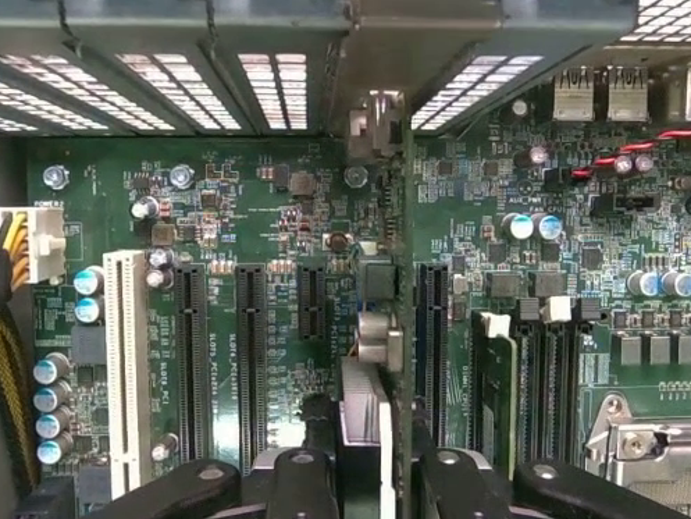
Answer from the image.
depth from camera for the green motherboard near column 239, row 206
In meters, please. 0.183 m
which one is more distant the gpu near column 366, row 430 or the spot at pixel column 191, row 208 the spot at pixel column 191, row 208
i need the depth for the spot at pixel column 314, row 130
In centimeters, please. 17.2 cm
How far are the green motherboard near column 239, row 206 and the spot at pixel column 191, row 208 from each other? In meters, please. 0.016 m
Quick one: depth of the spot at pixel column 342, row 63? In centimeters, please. 9.6 cm
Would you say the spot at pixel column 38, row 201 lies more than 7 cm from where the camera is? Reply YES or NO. YES
